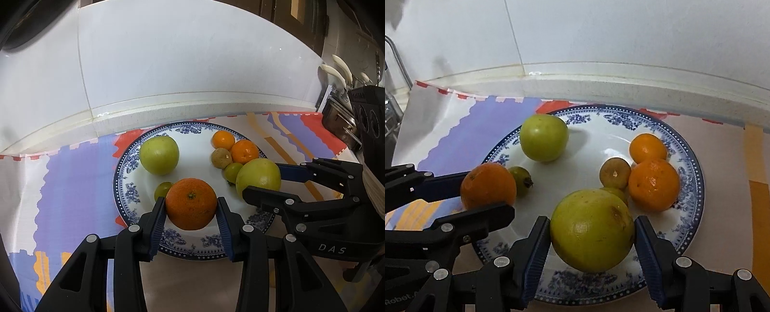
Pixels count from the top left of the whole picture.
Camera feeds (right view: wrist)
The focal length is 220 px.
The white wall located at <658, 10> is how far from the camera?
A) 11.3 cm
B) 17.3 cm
B
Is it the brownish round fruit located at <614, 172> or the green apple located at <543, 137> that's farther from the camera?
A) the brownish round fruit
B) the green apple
B
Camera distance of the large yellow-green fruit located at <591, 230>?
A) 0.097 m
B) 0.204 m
A
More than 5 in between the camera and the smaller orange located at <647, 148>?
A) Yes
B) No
A
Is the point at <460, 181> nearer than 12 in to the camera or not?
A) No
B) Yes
B
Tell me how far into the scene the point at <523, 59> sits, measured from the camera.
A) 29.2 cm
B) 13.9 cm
A
